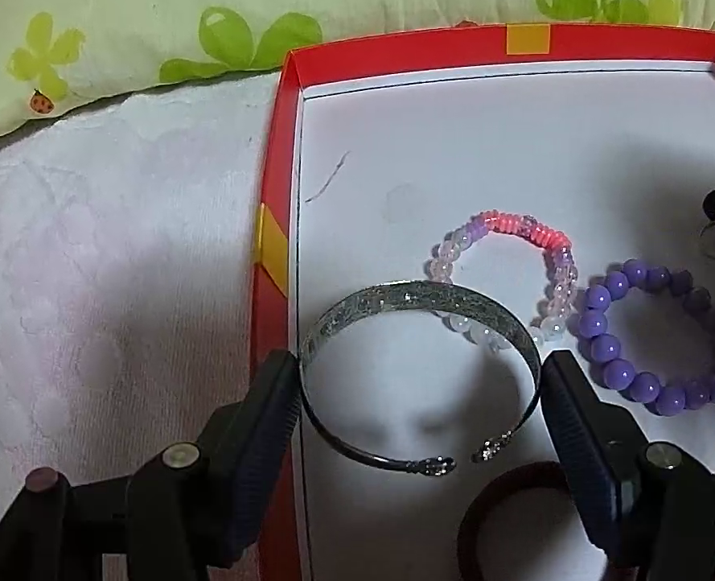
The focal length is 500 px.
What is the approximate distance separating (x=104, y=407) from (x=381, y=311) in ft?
0.34

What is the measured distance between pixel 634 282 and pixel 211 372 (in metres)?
0.15

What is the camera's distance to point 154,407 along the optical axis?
0.15m

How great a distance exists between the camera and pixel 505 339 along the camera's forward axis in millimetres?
149

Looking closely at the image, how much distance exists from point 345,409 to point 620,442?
84mm

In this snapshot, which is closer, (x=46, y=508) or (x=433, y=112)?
(x=46, y=508)

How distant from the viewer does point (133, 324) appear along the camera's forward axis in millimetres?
175

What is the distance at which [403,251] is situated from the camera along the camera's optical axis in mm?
176

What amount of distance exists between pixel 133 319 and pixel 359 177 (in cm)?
10.8

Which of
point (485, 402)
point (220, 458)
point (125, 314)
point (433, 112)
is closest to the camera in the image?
point (220, 458)

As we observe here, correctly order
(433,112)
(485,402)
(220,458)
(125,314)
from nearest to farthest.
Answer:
1. (220,458)
2. (485,402)
3. (125,314)
4. (433,112)

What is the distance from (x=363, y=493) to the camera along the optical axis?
0.426 feet

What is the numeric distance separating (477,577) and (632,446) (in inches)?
2.34

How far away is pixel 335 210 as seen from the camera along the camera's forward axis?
0.630 feet

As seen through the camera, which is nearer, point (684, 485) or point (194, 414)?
point (684, 485)

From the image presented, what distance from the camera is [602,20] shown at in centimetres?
25.2

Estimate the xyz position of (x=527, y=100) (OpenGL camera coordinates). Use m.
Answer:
(0.083, 0.092, -0.219)

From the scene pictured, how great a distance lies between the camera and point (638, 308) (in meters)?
0.15

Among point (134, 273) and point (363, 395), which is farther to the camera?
point (134, 273)

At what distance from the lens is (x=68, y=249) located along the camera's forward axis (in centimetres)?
20.4

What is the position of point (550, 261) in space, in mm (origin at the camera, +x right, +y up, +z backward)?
(67, 9, -164)

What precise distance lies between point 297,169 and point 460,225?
0.07 m

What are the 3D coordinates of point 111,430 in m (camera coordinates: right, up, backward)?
(-0.085, -0.049, -0.150)
